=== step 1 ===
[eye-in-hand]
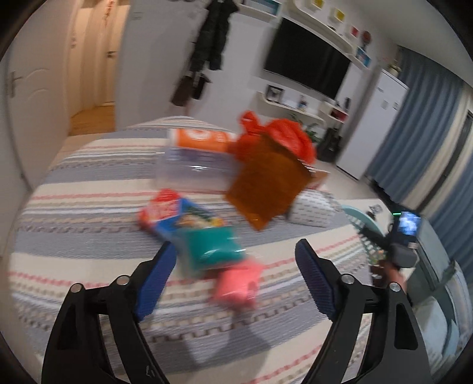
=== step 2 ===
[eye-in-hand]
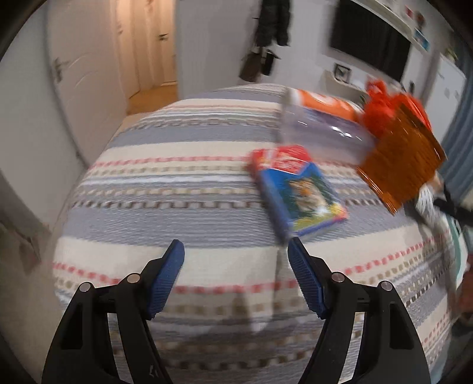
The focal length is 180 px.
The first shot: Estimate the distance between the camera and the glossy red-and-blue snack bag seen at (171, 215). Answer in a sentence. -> I'd say 19.9cm.
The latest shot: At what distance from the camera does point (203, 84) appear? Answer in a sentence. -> I'd say 145.7cm.
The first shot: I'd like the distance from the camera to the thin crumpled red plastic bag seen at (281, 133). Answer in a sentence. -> The camera is 24.2cm from the thin crumpled red plastic bag seen at (281, 133).
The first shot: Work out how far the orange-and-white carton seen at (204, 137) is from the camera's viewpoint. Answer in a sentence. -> It's about 27.9cm away.
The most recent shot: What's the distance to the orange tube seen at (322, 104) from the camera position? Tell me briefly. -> Somewhere near 20.0cm.
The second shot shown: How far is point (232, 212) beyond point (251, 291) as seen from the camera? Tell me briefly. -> By about 3.8cm.
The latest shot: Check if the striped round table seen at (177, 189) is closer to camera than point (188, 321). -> No.
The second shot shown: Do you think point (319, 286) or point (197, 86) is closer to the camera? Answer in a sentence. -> I'd say point (319, 286).
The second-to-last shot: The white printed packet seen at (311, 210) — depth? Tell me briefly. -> Roughly 26.7cm from the viewpoint.
